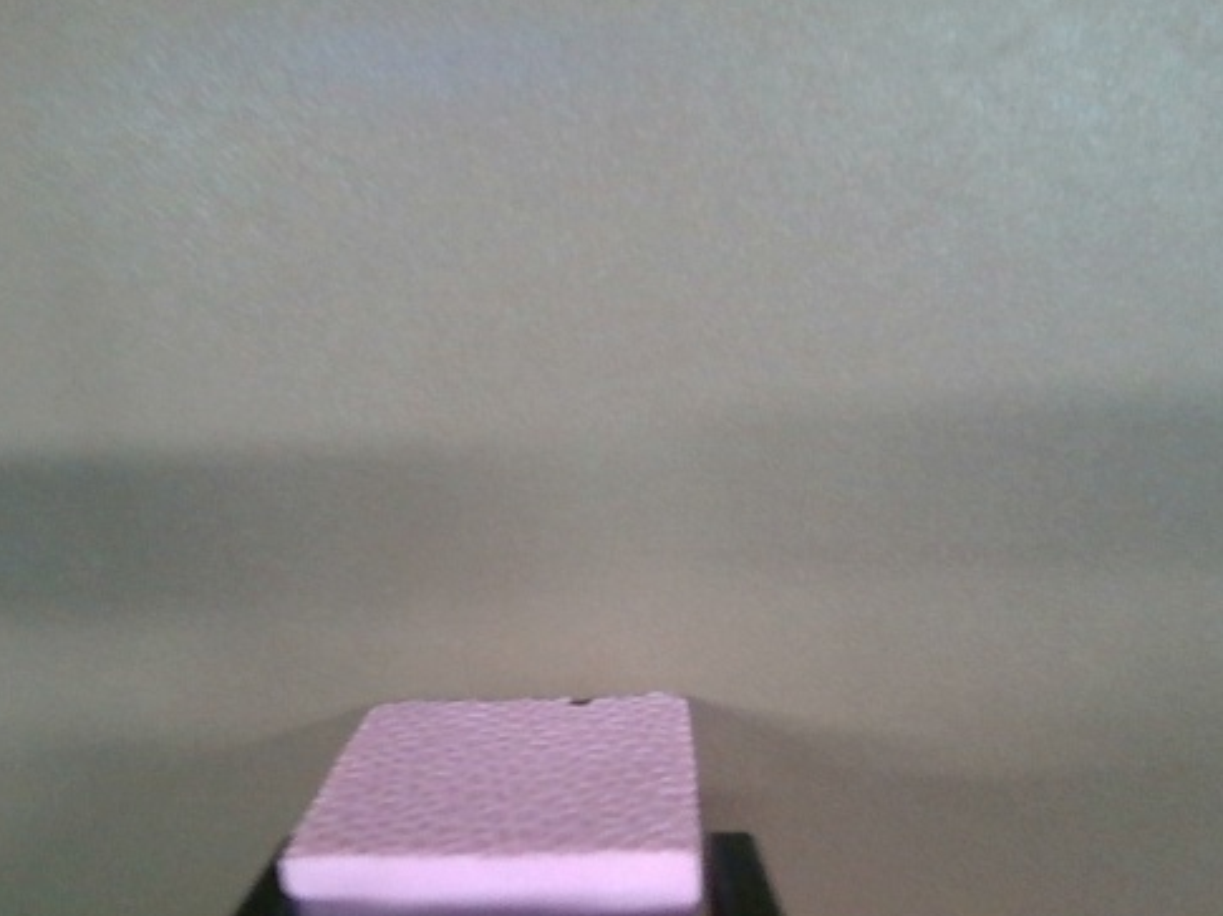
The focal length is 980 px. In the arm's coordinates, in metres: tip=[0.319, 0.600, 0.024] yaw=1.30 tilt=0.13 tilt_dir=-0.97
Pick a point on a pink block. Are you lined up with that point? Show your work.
Pink block: pixel (490, 876)
Spot straight below the gripper: (521, 869)
Offset right in the image ≈ 0.001 m
Offset up in the image ≈ 0.020 m
Image right, in the arm's axes = (cos(yaw), sin(yaw)) = (cos(1.30), sin(1.30)) = (0.267, 0.964)
Image up, in the arm's axes = (-sin(yaw), cos(yaw)) = (-0.964, 0.267)
Move = offset right · image right + offset up · image up = 0.001 · (0.267, 0.964) + 0.020 · (-0.964, 0.267) = (-0.019, 0.006) m
New position = tip + move = (0.319, 0.600) + (-0.019, 0.006) = (0.300, 0.606) m
Distance to move = √((-0.019)² + 0.006²) = 0.01992 m
Lined up (within 0.02 m)? 0.01992 < 0.02, so yes
